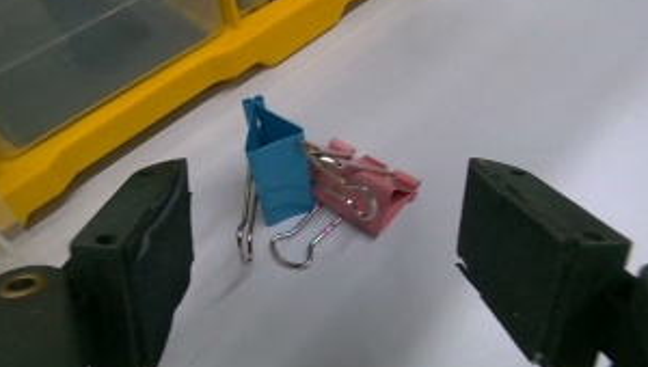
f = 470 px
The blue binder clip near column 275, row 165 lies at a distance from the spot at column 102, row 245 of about 4 inches.
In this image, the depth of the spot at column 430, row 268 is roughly 6 inches.
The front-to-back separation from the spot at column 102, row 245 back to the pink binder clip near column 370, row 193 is 4 inches.
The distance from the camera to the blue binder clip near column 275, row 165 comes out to 6 inches.
